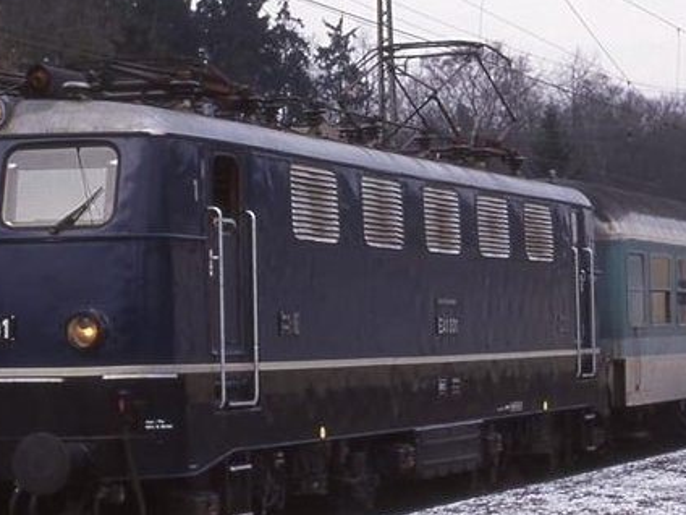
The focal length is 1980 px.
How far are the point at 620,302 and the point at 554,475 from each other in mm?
3552

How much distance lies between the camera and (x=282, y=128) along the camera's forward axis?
16792 millimetres

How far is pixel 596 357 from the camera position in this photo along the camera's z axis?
24045 millimetres

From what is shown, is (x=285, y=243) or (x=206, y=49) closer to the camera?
(x=285, y=243)

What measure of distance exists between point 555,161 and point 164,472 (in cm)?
4501

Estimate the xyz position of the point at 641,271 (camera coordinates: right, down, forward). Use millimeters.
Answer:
(4061, 185, 26945)

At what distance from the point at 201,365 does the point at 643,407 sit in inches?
555

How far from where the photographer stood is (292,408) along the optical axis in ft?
52.6

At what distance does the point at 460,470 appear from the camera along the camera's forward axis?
19851 millimetres

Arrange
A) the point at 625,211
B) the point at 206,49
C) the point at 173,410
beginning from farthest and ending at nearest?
the point at 206,49, the point at 625,211, the point at 173,410

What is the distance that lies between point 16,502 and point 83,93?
319 centimetres

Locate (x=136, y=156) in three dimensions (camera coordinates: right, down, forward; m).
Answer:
(-1.49, -0.73, 14.22)

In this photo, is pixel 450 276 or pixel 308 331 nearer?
pixel 308 331

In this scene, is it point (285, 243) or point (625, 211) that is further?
point (625, 211)

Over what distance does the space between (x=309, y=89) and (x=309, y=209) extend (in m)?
47.3

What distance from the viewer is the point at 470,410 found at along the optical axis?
787 inches

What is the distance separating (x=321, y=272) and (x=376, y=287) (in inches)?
47.7

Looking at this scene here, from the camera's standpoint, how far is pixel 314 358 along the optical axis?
16.4 meters

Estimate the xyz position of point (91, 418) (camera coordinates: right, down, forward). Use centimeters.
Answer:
(-176, 113, 1389)

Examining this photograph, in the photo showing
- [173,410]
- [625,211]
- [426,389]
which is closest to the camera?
[173,410]

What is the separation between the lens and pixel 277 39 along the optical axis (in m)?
66.2

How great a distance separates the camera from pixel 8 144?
47.6 ft

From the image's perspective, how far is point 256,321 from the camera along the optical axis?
50.5 feet
